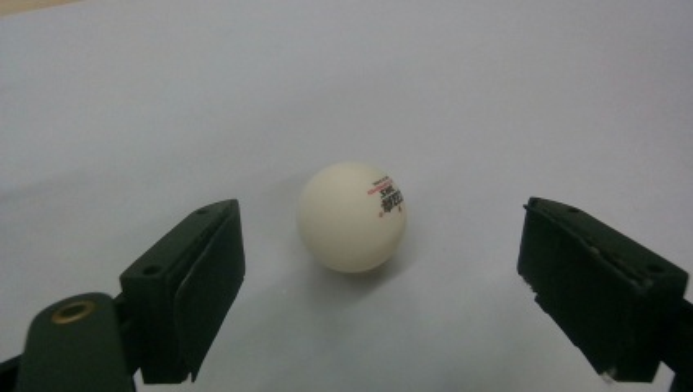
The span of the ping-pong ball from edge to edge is 0.037 meters.
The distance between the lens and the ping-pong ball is 0.113 meters.
